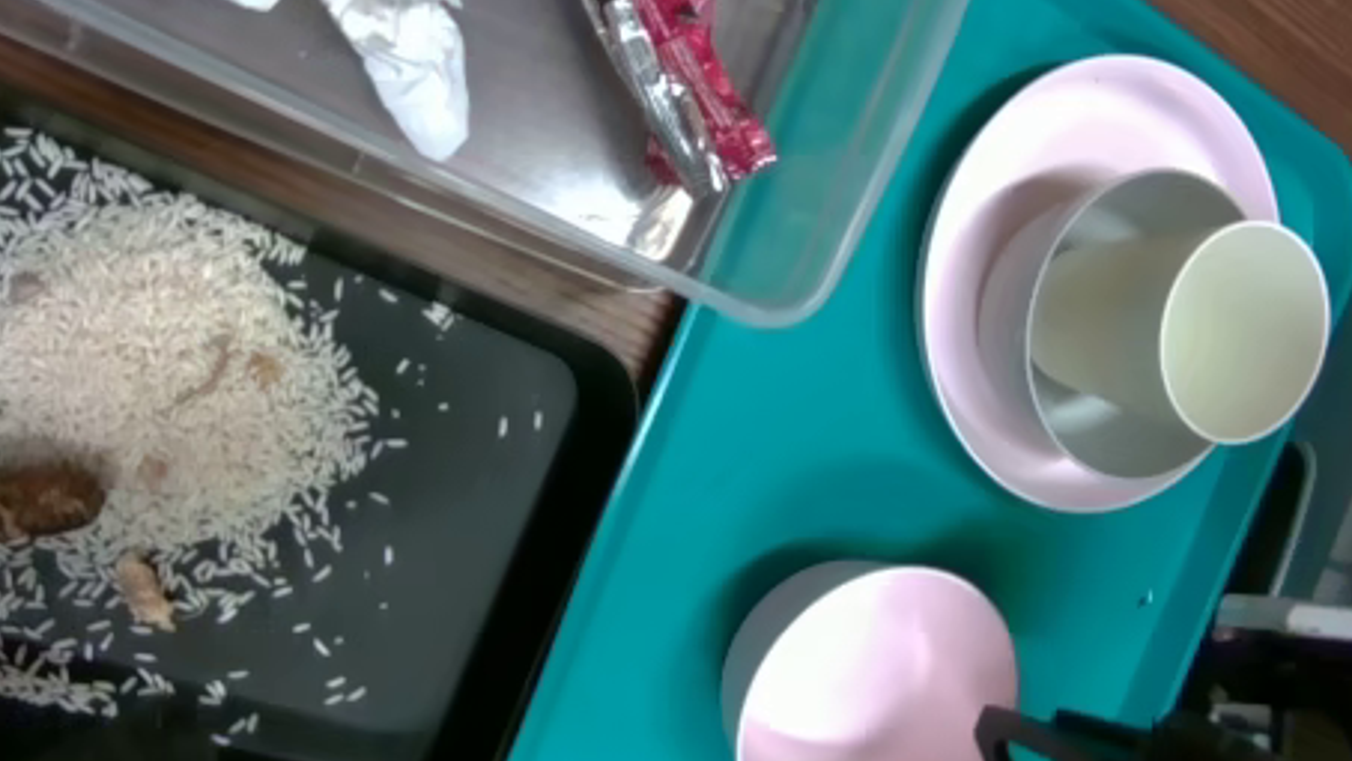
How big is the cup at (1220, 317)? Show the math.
Real size: about 9.6 cm
Endpoints: (1062, 253), (1321, 359)
Size in the image = sqrt((1321 - 1062)^2 + (359 - 253)^2) = 280 px
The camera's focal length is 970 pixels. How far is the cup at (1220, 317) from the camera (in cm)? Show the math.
Distance = focal length * real size / size in the image = 970 * 9.6 / 280 = 33.3 cm
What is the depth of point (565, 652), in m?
0.36
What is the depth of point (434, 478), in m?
0.34
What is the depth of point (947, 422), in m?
0.40
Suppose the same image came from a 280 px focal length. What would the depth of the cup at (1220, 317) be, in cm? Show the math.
Distance = focal length * real size / size in the image = 280 * 9.6 / 280 = 9.6 cm
